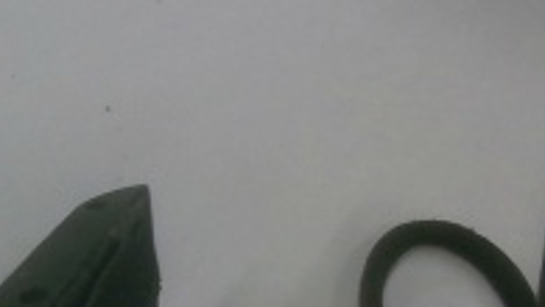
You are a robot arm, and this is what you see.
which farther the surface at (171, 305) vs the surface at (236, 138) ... The surface at (236, 138).
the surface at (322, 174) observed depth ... 16.9 centimetres.
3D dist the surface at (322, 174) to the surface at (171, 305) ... 5.7 centimetres.
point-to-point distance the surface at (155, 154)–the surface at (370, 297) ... 6.8 centimetres.
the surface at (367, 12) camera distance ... 22.8 centimetres.
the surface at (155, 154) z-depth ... 16.5 centimetres.
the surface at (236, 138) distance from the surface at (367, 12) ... 8.6 centimetres.
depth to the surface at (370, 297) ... 14.0 centimetres.
